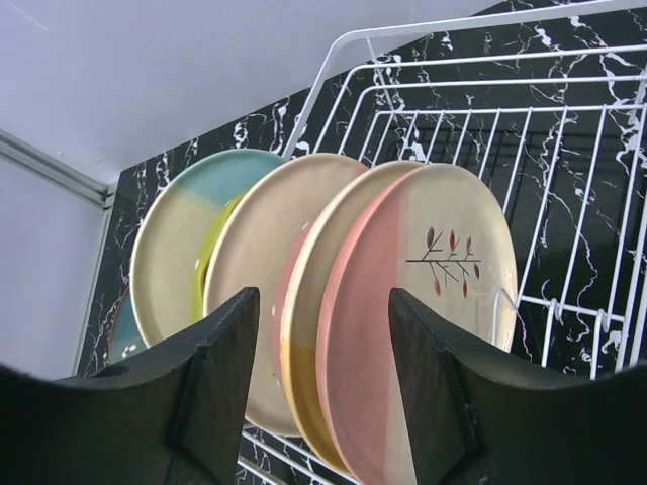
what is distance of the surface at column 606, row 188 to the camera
34.6 cm
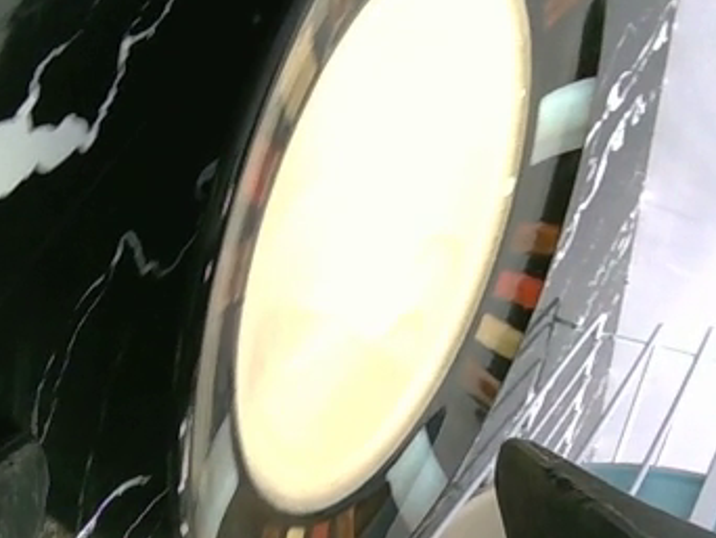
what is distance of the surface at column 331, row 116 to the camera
18.0 cm
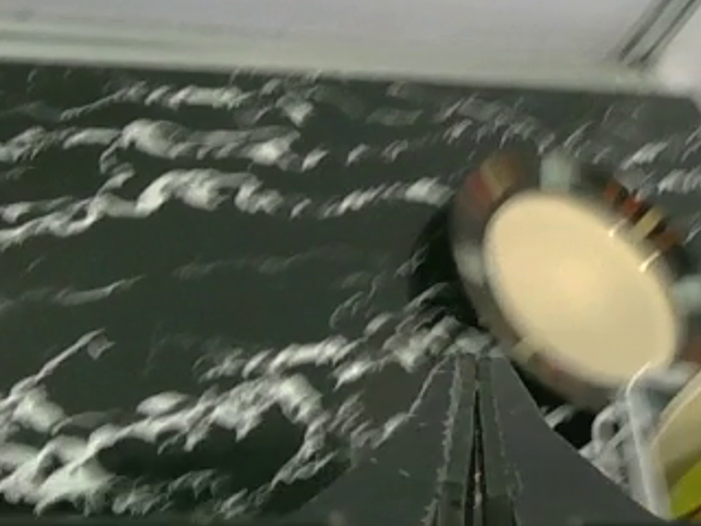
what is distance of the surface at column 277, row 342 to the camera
47.0 cm
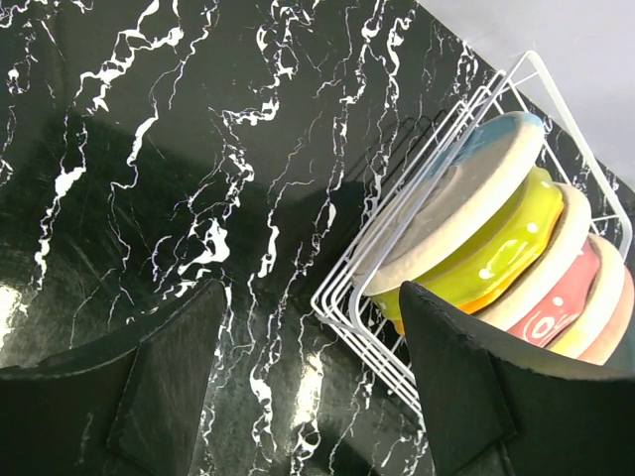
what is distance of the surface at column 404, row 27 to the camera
50.8 cm
